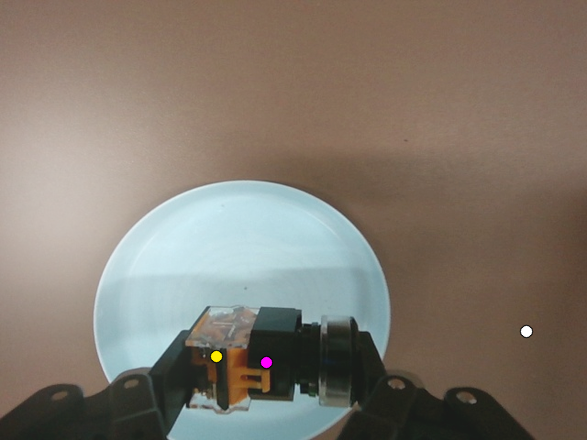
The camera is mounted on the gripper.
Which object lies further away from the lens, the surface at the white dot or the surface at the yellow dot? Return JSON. {"result": "surface at the white dot"}
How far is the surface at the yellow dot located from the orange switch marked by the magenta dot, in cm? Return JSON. {"result_cm": 1.8}
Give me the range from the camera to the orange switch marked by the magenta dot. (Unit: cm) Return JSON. {"result_cm": 12.8}
